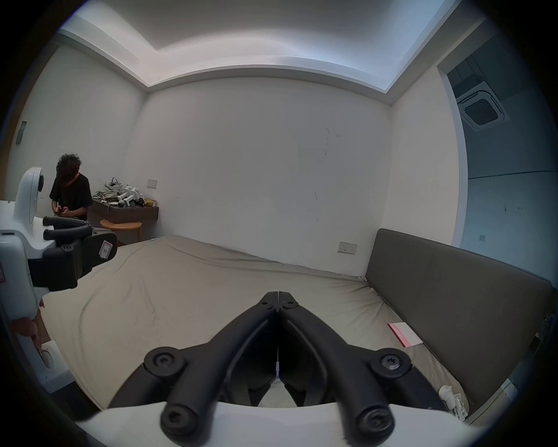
**I want to know how far the surface at (196, 123) is from the camera. No need to be exact.**
1.4 m

**I want to know how far the surface at (211, 253) is from the camera. No need to be exact.**
1.3 m

**I want to know how far the surface at (351, 184) is from the camera. No need to be exact.**
1.4 m

**I want to know how far the surface at (331, 194) is from the camera. No need to be exact.**
1.4 m

**I want to know how far the surface at (252, 118) is from the camera. No need to be exact.**
1.4 m

